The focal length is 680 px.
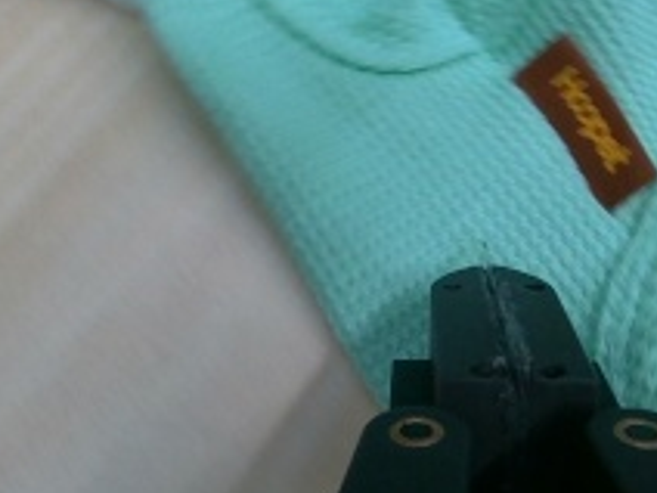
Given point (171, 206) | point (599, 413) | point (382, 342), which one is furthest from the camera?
point (171, 206)

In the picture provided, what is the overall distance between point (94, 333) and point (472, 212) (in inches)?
2.62

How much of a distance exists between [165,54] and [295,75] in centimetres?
2.7

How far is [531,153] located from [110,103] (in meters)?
0.078

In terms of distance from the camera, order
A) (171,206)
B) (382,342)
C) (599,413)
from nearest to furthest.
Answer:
(599,413)
(382,342)
(171,206)

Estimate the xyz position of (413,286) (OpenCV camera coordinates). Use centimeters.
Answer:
(1.3, 0.6, 9.9)

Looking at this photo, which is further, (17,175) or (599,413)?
(17,175)

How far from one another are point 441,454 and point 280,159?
71mm

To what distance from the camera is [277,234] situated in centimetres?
12.1

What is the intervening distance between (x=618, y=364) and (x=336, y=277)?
0.048m

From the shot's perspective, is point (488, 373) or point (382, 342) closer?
point (488, 373)

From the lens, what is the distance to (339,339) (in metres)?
0.114

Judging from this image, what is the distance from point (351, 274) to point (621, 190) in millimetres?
53

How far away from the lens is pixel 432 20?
12.2cm

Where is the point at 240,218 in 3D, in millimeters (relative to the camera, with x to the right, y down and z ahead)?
(-15, -5, 122)

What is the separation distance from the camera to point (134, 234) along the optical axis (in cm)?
12.2

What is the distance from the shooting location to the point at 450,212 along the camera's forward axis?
0.385 feet

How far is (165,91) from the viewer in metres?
0.132

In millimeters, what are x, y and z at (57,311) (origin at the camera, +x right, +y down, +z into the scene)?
(-44, 11, 118)

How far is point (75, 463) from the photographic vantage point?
10.9cm

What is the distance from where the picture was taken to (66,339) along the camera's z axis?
0.380ft

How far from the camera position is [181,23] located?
135 millimetres
